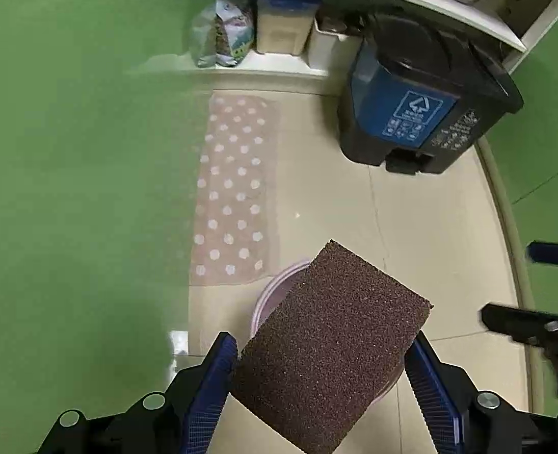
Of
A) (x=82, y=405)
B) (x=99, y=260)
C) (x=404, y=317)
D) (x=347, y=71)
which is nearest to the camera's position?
(x=404, y=317)

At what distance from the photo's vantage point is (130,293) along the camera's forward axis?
0.920 feet

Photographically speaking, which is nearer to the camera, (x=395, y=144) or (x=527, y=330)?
(x=527, y=330)

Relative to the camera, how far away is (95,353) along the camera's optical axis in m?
0.185

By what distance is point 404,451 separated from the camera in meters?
0.538

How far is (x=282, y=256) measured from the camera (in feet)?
2.352

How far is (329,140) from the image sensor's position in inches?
34.63

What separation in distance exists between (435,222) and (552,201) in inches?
14.11

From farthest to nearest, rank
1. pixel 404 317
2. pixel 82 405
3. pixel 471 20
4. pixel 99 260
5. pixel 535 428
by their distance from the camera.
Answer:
pixel 471 20 → pixel 99 260 → pixel 82 405 → pixel 404 317 → pixel 535 428

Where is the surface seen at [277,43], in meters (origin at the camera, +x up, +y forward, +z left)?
(0.565, 0.843, 0.021)

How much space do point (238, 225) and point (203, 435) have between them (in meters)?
0.674

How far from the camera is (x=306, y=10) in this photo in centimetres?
72.2

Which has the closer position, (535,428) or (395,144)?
(535,428)

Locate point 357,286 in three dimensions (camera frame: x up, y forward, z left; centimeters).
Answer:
(-2.2, 11.1, -2.9)

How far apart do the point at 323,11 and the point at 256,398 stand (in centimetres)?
98.8

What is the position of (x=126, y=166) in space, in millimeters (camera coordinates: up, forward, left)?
(59, 265, 144)

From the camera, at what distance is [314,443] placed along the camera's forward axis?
8.4 centimetres

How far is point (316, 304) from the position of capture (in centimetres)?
11.0

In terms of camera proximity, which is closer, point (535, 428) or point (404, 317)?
point (535, 428)

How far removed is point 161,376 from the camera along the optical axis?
0.359 m

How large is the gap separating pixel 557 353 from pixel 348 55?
0.914m

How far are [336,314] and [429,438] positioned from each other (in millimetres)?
722

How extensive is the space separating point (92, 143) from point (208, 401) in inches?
7.55
